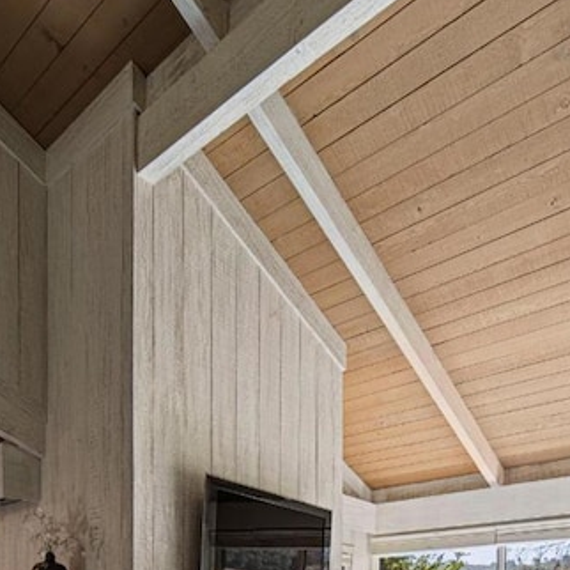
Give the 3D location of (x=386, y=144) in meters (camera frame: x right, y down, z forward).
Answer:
(0.50, -0.68, 3.87)

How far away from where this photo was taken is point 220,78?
3512 mm

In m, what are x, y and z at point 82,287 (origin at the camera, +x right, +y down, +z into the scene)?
(-1.04, 0.03, 4.23)

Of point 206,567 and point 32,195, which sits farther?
point 32,195

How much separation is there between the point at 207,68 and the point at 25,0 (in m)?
1.09

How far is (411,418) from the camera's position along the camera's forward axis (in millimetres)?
5494

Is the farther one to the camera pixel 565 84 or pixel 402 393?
pixel 402 393

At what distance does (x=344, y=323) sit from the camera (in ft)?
16.5

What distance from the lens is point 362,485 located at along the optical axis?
21.3 feet

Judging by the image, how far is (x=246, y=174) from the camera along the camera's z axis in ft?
14.2

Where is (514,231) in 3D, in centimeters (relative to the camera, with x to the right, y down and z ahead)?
(119, -28, 397)

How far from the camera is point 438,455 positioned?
19.0 ft

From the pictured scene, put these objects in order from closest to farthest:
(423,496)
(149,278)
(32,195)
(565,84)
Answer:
(565,84) < (149,278) < (32,195) < (423,496)

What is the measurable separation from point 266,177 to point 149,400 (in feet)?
4.42

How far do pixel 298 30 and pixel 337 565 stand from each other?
10.3 ft

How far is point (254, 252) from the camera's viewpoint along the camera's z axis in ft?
15.0

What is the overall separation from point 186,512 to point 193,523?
7cm

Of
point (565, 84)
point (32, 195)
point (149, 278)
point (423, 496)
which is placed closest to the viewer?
point (565, 84)

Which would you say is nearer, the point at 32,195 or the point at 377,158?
the point at 377,158

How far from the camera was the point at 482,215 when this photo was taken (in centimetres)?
397

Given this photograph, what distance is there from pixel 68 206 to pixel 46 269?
1.26ft

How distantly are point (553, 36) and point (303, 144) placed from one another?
1308 millimetres

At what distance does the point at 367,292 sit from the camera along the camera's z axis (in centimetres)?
445
